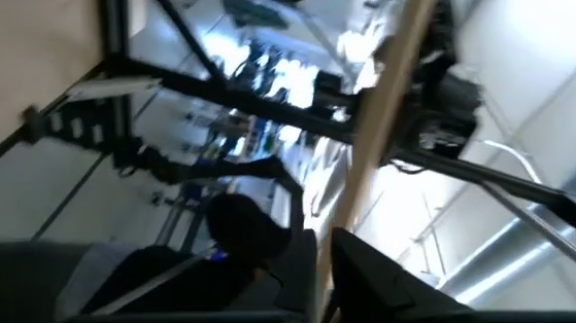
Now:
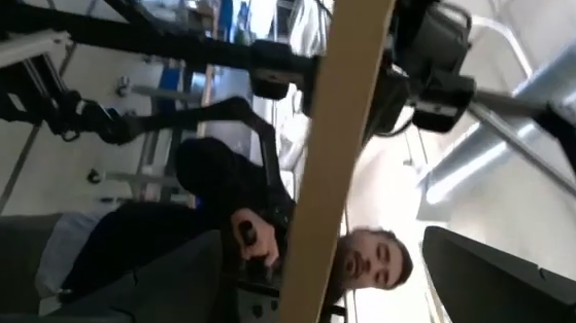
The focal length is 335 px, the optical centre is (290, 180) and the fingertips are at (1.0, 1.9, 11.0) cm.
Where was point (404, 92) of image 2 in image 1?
[423, 117]
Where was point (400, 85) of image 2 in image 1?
[419, 112]
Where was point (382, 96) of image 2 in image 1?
[405, 117]
